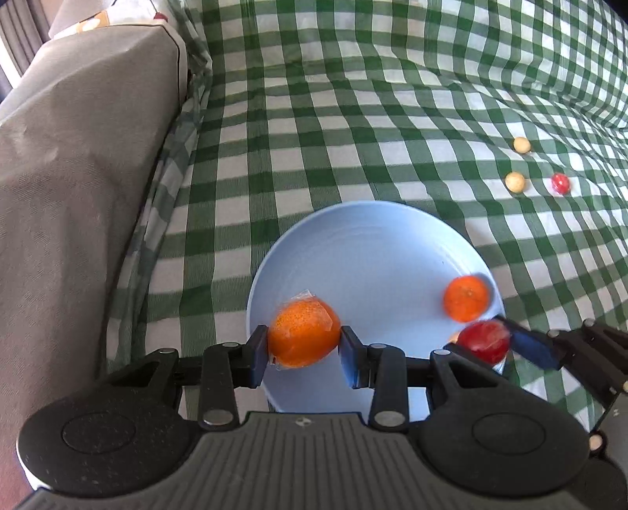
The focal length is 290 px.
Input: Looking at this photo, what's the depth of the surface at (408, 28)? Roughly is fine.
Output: The depth is 34 cm.
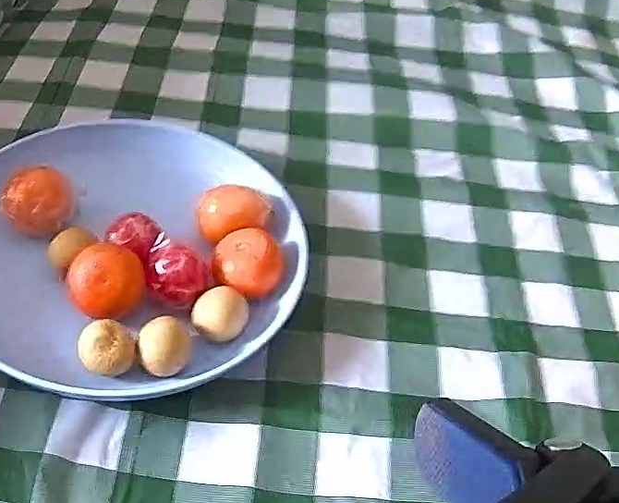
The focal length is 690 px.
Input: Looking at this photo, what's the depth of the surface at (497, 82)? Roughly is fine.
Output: The depth is 56 cm.
